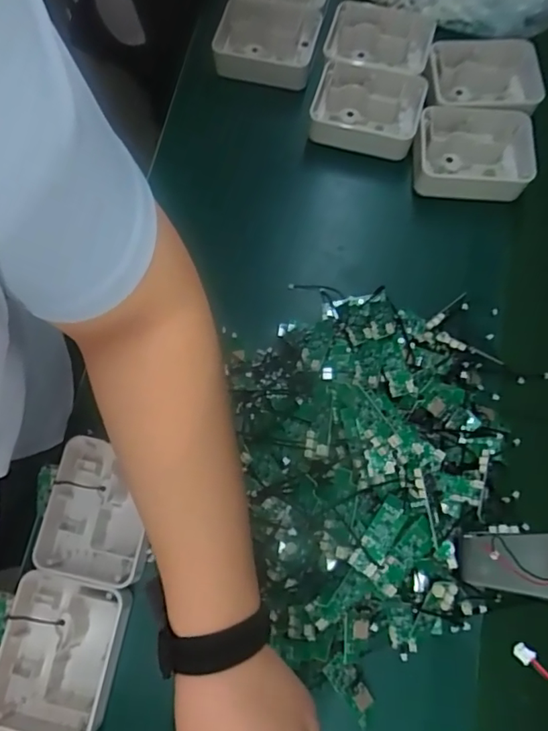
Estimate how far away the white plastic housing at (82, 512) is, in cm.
52.8
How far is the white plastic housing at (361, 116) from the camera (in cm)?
65.5
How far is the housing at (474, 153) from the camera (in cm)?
63.0
